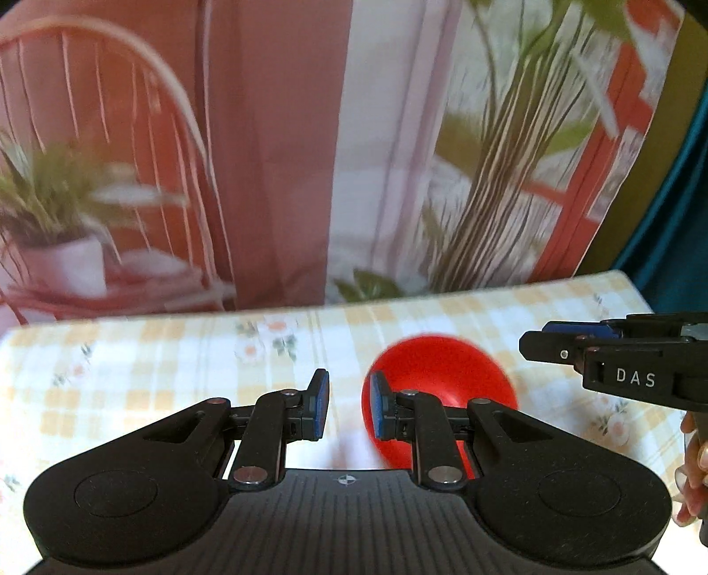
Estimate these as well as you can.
- depth at the spot at pixel 391,368: 9.7 inches.
- more distant: the spot at pixel 316,161 or the spot at pixel 496,211: The spot at pixel 496,211.
- estimated 3D distance, the spot at pixel 78,311 to the spot at pixel 363,342: 15.7 inches.
- depth at the spot at pixel 78,311: 13.9 inches.
- depth to the spot at pixel 106,250: 11.9 inches.
- the spot at pixel 363,342 depth from viewpoint: 12.2 inches.
- straight-line distance the spot at pixel 496,211 to the spot at pixel 106,250: 17.9 inches.
